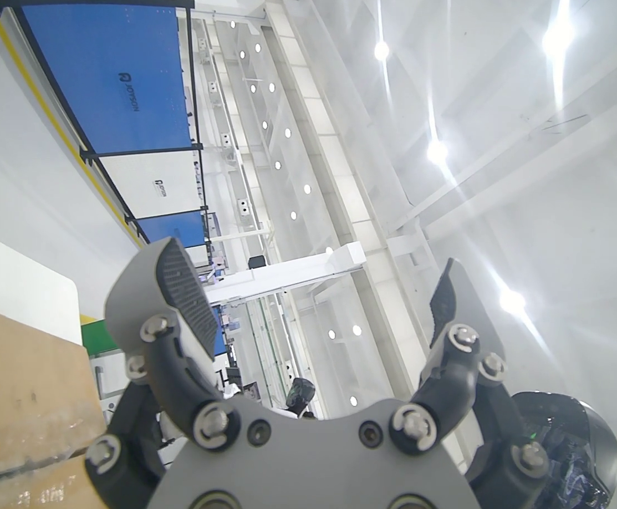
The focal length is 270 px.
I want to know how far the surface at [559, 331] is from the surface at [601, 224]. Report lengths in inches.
60.8 inches
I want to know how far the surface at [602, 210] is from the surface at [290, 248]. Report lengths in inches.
238.9 inches
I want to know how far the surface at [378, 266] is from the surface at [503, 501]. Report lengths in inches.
216.0 inches
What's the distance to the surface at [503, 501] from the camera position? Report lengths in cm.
5.7 centimetres
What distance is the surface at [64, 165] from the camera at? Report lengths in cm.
212.3 centimetres
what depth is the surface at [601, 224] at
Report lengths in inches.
109.4 inches
